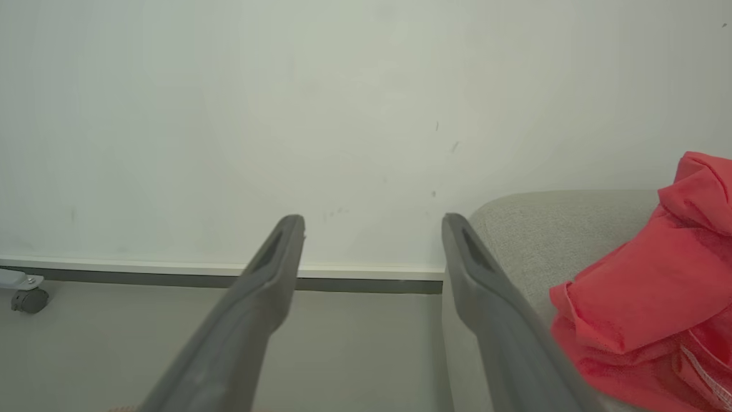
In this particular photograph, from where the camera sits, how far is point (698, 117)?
506 mm

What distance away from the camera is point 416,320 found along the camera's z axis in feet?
2.290

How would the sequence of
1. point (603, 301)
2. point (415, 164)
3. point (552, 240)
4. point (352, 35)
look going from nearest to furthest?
point (603, 301), point (552, 240), point (352, 35), point (415, 164)

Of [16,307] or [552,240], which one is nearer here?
[552,240]

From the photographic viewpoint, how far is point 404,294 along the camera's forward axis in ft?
2.467

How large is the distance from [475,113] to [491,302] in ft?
1.733

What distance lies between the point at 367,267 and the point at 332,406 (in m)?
0.268

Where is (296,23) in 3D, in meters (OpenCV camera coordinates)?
(-0.102, -0.268, 0.522)

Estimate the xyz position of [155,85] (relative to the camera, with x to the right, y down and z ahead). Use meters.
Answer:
(-0.350, -0.201, 0.595)

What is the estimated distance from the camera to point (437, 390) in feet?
1.879

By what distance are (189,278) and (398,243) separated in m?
0.493

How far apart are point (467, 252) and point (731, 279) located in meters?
0.212

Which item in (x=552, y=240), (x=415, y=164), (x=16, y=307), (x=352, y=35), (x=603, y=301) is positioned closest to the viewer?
(x=603, y=301)

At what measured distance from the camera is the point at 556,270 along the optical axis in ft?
1.086

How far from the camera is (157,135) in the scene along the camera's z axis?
64.1 cm

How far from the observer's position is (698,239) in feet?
0.706

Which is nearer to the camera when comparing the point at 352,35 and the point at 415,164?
the point at 352,35

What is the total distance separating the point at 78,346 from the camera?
0.696m

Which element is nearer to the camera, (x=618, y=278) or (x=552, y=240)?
(x=618, y=278)

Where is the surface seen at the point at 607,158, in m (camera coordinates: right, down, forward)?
(0.409, -0.081, 0.559)

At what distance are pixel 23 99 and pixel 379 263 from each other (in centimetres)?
72.9

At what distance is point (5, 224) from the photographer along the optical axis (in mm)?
797

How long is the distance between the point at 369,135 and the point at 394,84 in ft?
0.302
